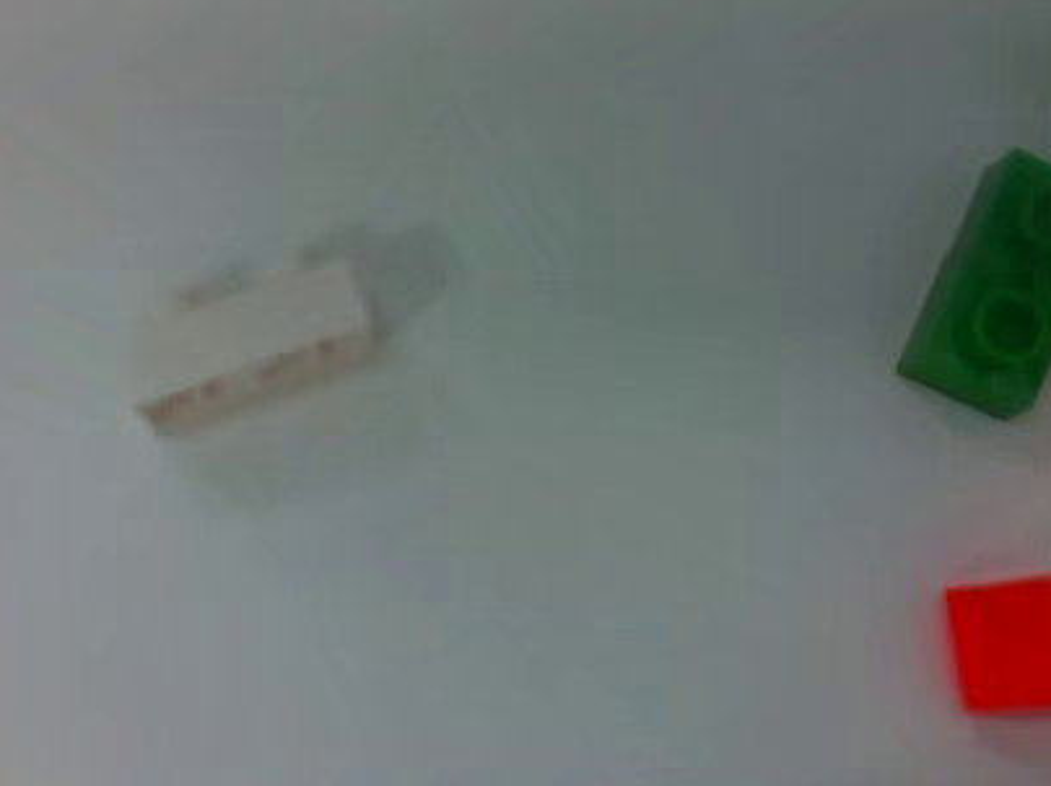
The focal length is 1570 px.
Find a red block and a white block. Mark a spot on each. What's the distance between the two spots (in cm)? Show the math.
Red block: at (1028, 639), depth ≈ 19.4 cm
White block: at (227, 354), depth ≈ 19.9 cm
Difference in the image plane ≈ 10.5 cm
Depth difference = 19.9 - 19.4 = 0.5 cm
Straight-line distance = √(difference in the image plane² + depth difference²) = √(10.5² + 0.5²) = 10.5 cm
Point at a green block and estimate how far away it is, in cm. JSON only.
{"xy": [1015, 265], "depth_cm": 20.2}
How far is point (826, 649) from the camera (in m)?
0.205
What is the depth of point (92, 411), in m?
0.207
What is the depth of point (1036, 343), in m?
0.199
